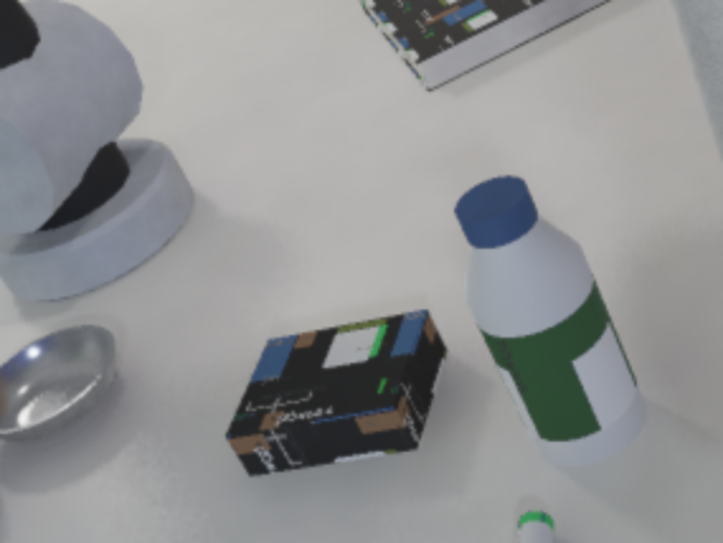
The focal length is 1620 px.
The bottle at (x=546, y=328) and the spot at pixel (x=161, y=100) differ in depth, and the closer of them is the bottle at (x=546, y=328).
The spot at pixel (x=123, y=176) and the spot at pixel (x=196, y=59) differ in depth, and the closer of them is the spot at pixel (x=123, y=176).
Measured from the camera, the spot at pixel (x=673, y=57) is 91.8 cm away.
In camera coordinates, the spot at pixel (x=135, y=161) has a depth of 101.0 cm.
